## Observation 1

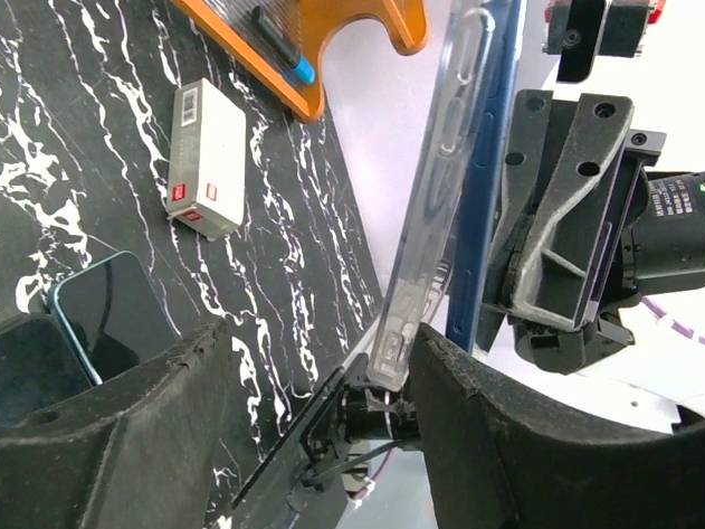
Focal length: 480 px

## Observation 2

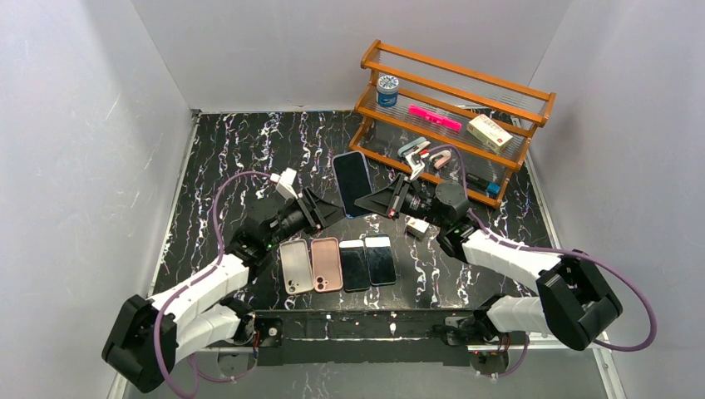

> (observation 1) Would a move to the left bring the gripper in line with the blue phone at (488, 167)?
no
